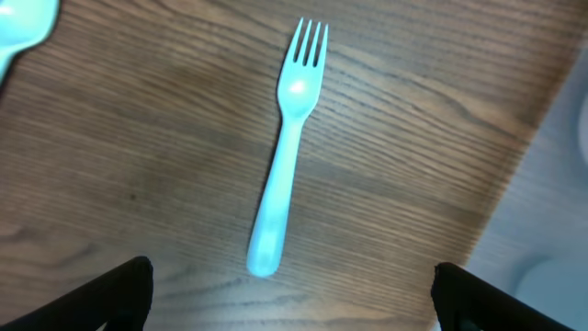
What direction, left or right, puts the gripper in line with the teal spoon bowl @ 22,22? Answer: Left.
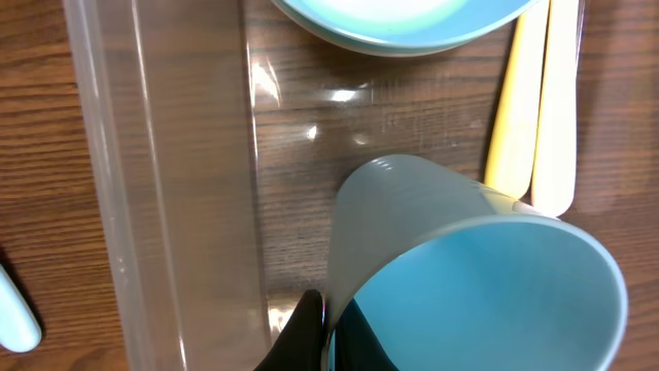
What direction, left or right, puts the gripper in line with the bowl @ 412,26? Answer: Right.
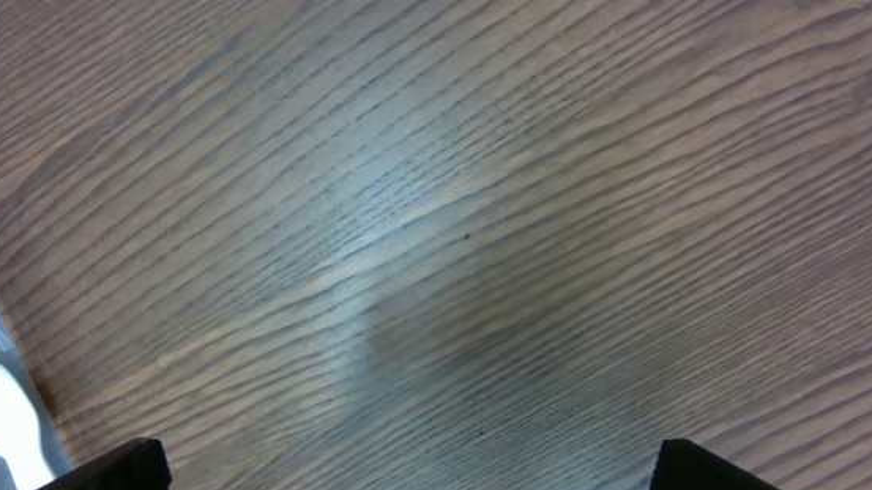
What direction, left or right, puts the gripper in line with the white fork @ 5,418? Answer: Left.
